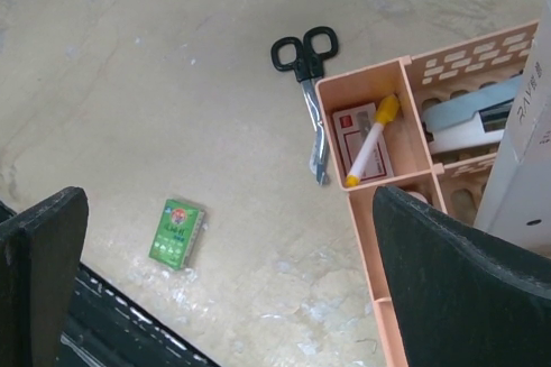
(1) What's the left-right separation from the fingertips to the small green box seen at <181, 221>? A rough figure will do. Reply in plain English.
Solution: Laterally, the small green box seen at <181, 221> lies away from the gripper tips by 5 cm to the left.
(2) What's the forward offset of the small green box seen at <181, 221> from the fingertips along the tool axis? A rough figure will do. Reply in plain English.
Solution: Looking down the gripper's axis, the fingertips are behind the small green box seen at <181, 221> by 14 cm.
